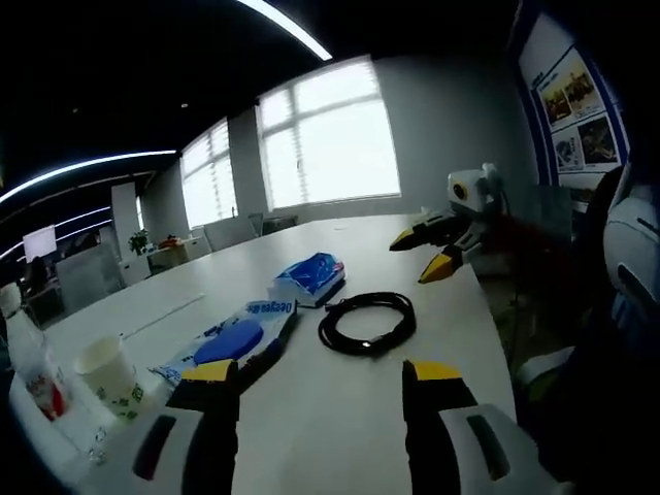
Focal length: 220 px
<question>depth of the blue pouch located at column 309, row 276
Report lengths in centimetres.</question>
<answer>38.6 centimetres.</answer>
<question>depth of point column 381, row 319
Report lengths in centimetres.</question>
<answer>28.4 centimetres.</answer>
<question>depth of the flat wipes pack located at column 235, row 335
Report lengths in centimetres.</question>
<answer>25.7 centimetres.</answer>
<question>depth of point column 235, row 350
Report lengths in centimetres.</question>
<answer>22.1 centimetres.</answer>
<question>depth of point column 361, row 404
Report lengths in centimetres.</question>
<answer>15.6 centimetres.</answer>
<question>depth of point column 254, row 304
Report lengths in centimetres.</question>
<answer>34.1 centimetres.</answer>
